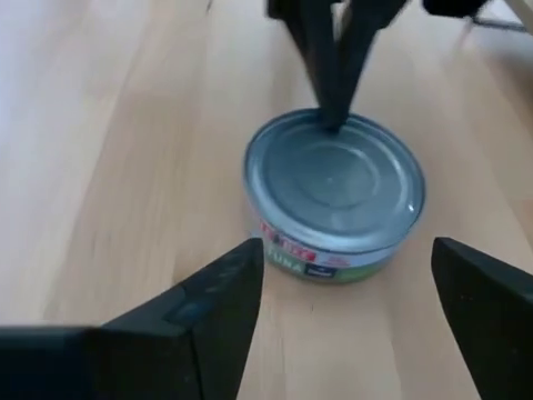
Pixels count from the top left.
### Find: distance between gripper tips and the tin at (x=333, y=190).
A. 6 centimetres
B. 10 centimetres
A

